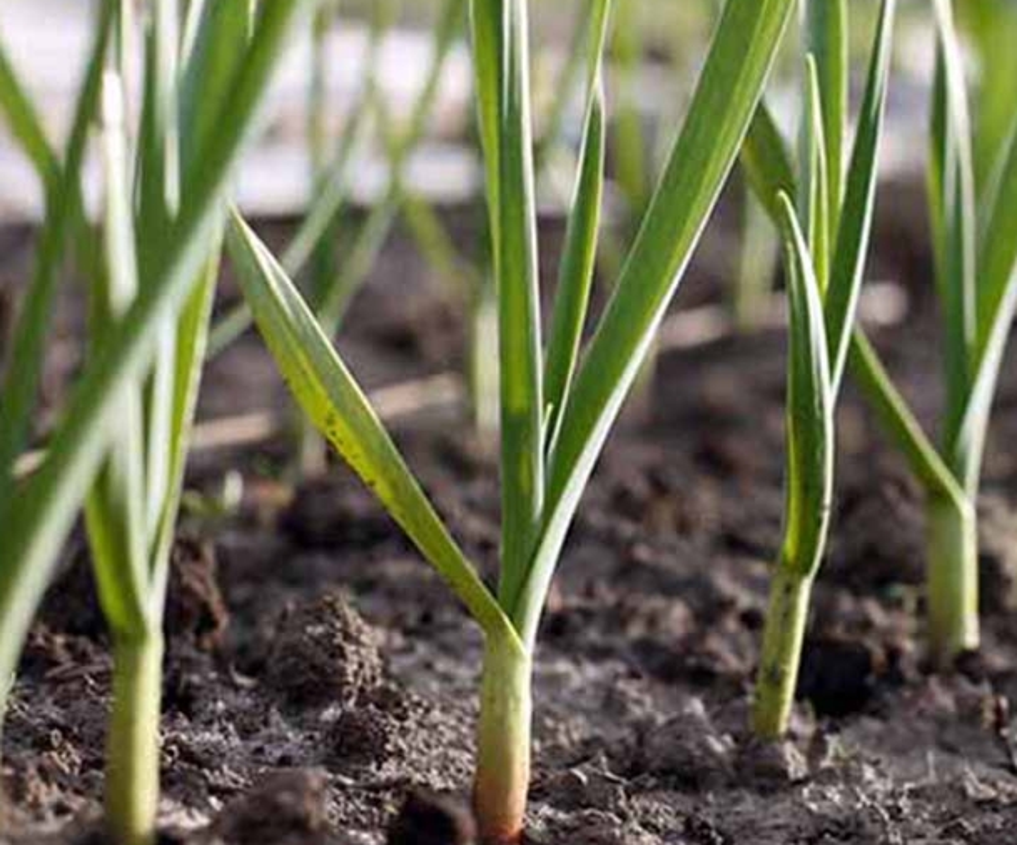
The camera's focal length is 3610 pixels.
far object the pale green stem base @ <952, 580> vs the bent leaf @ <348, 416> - the pale green stem base
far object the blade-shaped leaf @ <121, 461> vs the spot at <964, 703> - the spot at <964, 703>
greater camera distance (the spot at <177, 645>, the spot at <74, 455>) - the spot at <177, 645>
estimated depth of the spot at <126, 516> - 0.57 meters
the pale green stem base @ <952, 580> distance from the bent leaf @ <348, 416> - 0.21 meters
